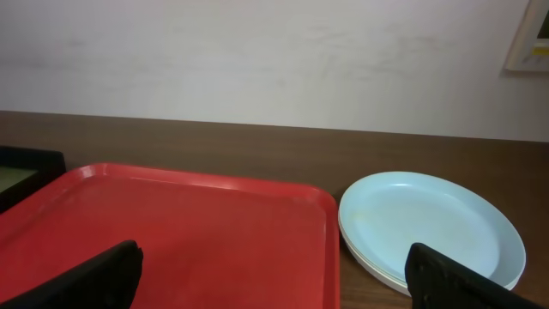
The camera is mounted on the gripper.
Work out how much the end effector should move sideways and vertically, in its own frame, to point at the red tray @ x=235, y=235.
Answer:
left 45 mm and down 155 mm
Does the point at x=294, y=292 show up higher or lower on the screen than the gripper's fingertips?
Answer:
lower
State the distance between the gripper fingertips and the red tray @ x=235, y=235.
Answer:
248 mm
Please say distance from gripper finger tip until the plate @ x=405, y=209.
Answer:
324 mm
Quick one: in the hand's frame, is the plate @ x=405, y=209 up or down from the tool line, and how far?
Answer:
down 147 mm
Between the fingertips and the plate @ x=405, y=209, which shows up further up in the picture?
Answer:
the plate @ x=405, y=209
